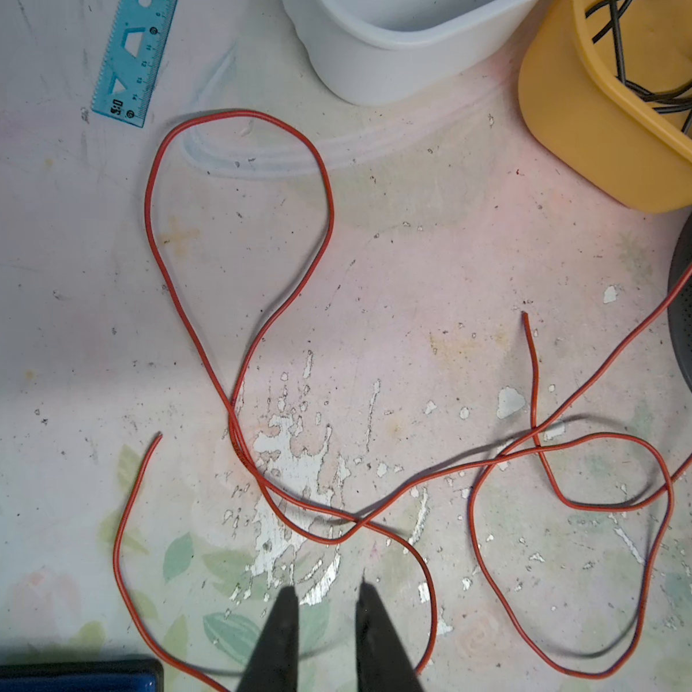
wrist cam says up or down from the tool axis for the blue ruler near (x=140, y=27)?
a: up b: down
a
would 40 cm of forward travel leave the gripper short of the yellow tub near (x=625, y=145)
a: Yes b: No
b
Need the left-right offset of the white tub near (x=383, y=46) wrt the fingertips.
a: 3 cm to the right b: 3 cm to the left
a
How far to go forward till I'm level with the blue ruler?
a: 24 cm b: 34 cm c: 49 cm d: 70 cm
a
Please estimate how far the white tub near (x=383, y=46) lies ahead of the gripper tips along its pointing axis.
a: 18 cm b: 30 cm
a
Lateral offset direction of the yellow tub near (x=625, y=145) relative to the TCP: left or right?
a: left b: right
b
Need the left-right offset of the blue ruler wrt the fingertips.
a: 11 cm to the right b: 11 cm to the left
b
